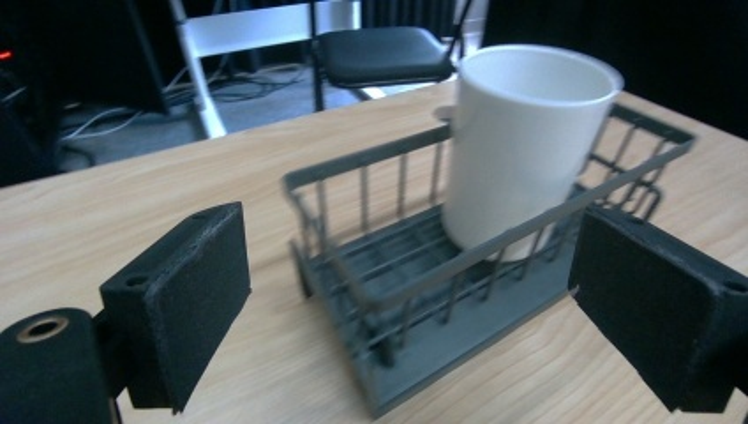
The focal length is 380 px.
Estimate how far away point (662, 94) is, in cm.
116.0
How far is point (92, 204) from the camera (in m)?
0.336
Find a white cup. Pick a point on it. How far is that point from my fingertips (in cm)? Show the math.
Where the fingertips would meet: pixel (408, 234), depth: about 11.2 cm
White cup: pixel (519, 149), depth: about 17.2 cm
Ahead = object depth - fingertip depth = 17.2 - 11.2 = 6.0 cm
Right of the fingertips: about 5.6 cm
Down from the fingertips: about -3.5 cm
Total distance = sqrt(ahead^2 + right^2 + down^2) = sqrt(6.0^2 + 5.6^2 + (-3.5)^2) = 8.9 cm
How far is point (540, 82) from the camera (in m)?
0.210
